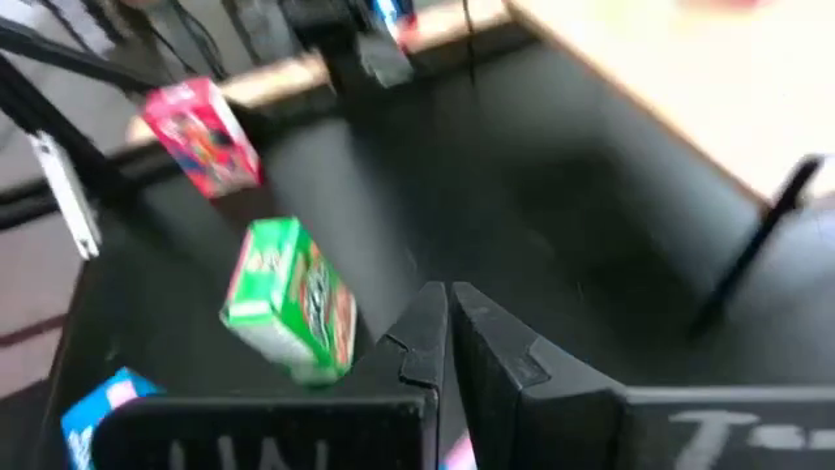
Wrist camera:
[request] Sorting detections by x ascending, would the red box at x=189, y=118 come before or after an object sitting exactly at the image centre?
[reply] before
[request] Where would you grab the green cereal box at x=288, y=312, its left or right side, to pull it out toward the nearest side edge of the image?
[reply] left
